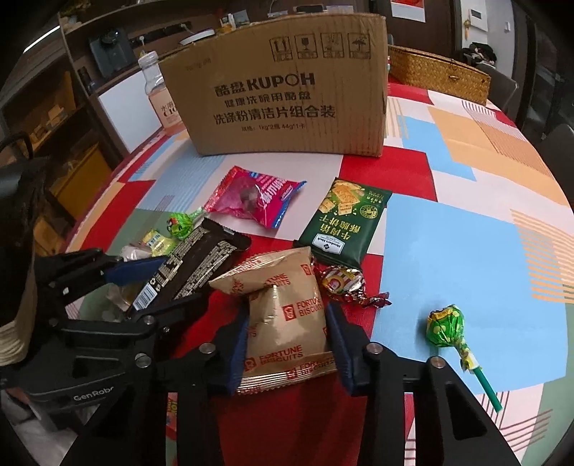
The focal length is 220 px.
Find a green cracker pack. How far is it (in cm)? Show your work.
Position in the image: (344, 219)
Edge pixels: (317, 208), (374, 232)
Apparent size = √((374 − 317)² + (232 − 208)²) = 62 px
True size ≈ 4.6 cm
Distance = focal length × true size ÷ apparent size = 220 × 4.6 ÷ 62 = 16.3 cm
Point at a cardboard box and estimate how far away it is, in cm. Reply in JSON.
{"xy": [283, 89], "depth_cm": 16.4}
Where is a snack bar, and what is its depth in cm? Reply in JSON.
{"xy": [193, 265], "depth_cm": 14.8}
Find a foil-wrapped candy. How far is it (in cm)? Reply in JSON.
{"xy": [340, 283], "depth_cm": 13.0}
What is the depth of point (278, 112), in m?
0.188
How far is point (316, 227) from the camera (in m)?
0.157
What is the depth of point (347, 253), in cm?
14.0
